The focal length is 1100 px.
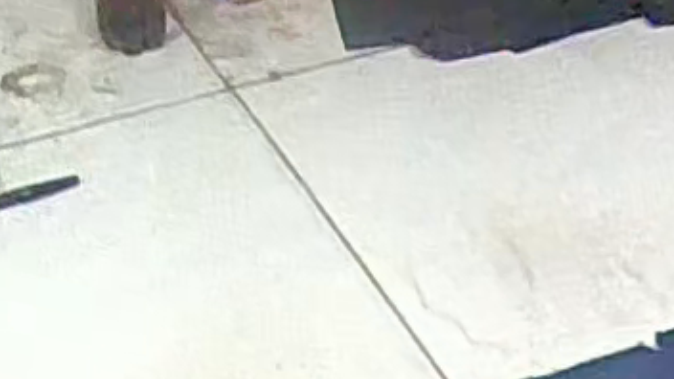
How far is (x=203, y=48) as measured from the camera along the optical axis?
0.875 m

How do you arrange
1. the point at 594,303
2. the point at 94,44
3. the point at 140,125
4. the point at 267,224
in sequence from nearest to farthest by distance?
the point at 594,303 → the point at 267,224 → the point at 140,125 → the point at 94,44

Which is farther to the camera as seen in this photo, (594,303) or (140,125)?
(140,125)

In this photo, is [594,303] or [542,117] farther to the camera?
[542,117]

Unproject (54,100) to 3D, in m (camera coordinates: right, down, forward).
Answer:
(-0.213, -0.067, 0.819)

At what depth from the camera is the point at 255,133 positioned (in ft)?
2.455

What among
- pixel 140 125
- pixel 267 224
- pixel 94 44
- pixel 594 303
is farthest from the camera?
pixel 94 44

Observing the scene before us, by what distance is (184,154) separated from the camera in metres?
0.733

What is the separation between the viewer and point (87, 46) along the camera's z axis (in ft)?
2.879

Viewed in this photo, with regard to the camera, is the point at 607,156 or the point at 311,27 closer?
the point at 607,156

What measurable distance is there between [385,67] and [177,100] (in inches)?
6.19

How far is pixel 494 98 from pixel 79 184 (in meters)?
0.294

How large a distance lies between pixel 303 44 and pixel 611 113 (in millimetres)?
247

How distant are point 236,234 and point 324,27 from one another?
0.253 metres

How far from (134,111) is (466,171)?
0.253 metres

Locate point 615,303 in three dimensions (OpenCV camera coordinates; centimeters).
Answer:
(15.1, 6.2, 61.2)

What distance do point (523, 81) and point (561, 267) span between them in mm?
207

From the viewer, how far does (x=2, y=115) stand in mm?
794

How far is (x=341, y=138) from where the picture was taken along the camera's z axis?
73.8 cm

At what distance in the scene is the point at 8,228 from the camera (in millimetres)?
698

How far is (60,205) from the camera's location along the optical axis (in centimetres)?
70.4

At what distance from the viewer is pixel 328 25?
904mm

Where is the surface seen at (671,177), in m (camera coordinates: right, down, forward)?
(0.209, -0.008, 0.710)
